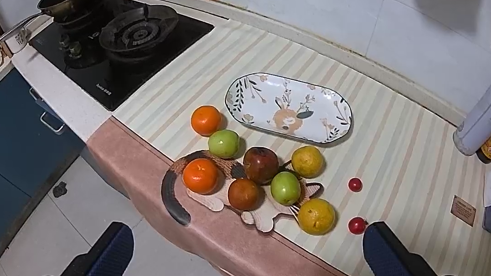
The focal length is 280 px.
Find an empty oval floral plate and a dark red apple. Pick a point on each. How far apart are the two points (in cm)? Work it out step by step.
Empty oval floral plate: pixel (289, 108), depth ≈ 62.0 cm
Dark red apple: pixel (260, 164), depth ≈ 48.7 cm
Difference across the image ≈ 13.4 cm
Depth difference = 62.0 − 48.7 = 13.3 cm
Distance = √(difference across the image² + depth difference²) = √(13.4² + 13.3²) = 18.9 cm
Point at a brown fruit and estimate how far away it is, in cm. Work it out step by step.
Location: (244, 193)
Opposite edges: (228, 188), (260, 202)
Size in the image = √((260 − 228)² + (202 − 188)²) = 35 px
Physical size ≈ 6.1 cm
Distance from the camera = focal length × physical size / size in the image = 280 × 6.1 / 35 = 48.8 cm
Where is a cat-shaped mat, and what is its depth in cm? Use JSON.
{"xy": [169, 197], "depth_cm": 51.4}
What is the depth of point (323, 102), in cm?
62.2
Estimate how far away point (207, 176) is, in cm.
49.2
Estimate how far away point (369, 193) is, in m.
0.512
